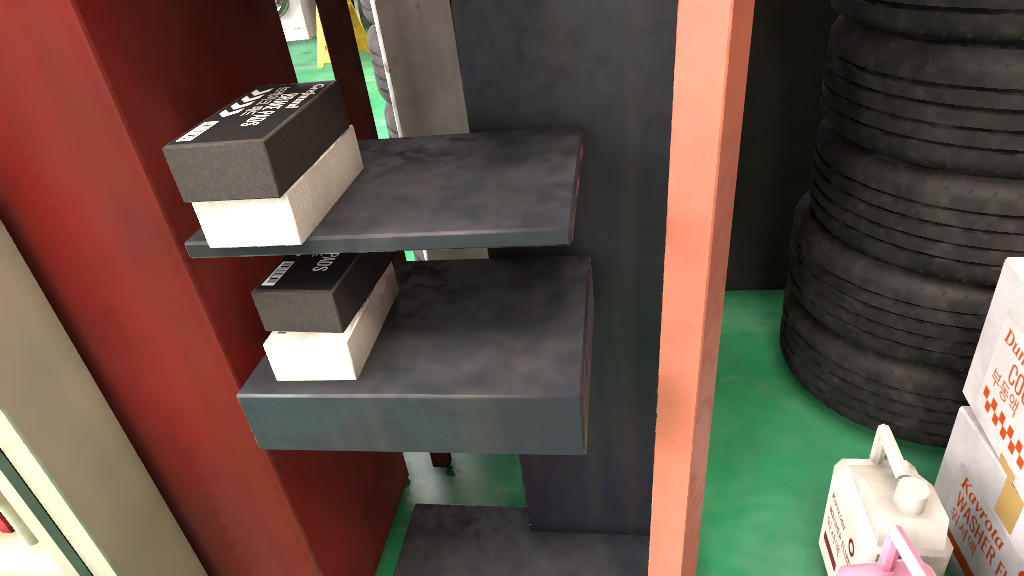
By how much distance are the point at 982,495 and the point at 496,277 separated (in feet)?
2.80

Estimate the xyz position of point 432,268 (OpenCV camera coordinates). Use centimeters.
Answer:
(-11.5, -2.8, 96.8)

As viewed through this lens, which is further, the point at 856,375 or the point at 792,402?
the point at 792,402

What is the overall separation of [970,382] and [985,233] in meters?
0.25

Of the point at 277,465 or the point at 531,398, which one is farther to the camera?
the point at 277,465

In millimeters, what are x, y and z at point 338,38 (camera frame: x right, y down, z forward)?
(-265, -382, 1022)

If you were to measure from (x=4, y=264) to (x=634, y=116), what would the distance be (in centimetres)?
75.3

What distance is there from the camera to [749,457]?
1450 mm

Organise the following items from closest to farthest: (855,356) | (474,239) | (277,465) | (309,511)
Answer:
(474,239), (277,465), (309,511), (855,356)

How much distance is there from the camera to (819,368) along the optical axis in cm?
149.9

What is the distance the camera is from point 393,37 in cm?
120.8

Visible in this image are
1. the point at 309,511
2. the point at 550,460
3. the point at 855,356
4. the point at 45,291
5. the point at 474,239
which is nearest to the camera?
the point at 474,239

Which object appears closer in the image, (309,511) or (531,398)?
(531,398)

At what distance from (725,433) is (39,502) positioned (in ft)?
4.18

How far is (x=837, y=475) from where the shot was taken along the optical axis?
1117 millimetres

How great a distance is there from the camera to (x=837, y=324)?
140.7cm

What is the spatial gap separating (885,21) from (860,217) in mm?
356

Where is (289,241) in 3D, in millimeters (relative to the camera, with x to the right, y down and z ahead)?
(-216, -45, 650)

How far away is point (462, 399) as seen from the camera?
0.73 m

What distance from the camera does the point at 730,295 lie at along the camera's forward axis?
196.8cm

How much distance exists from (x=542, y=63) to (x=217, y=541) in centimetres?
88.7

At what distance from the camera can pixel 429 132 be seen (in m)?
1.30

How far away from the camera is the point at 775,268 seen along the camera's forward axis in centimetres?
192.8
